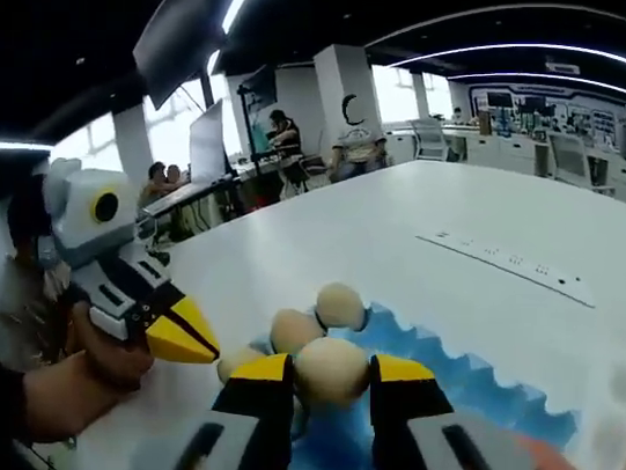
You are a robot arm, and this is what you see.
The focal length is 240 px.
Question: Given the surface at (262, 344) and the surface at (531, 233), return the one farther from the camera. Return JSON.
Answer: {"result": "surface at (531, 233)"}

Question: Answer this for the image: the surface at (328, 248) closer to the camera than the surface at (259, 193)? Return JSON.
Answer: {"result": true}

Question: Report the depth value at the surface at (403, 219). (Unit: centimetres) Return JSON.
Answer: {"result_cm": 42.8}

